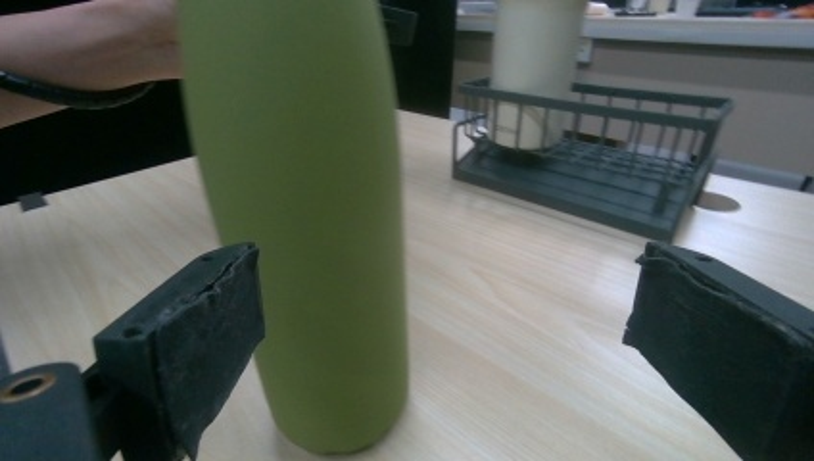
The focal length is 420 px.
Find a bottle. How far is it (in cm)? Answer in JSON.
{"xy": [308, 221], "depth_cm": 13.2}
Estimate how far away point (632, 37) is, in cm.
144.2
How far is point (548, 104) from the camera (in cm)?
37.4
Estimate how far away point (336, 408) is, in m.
0.173
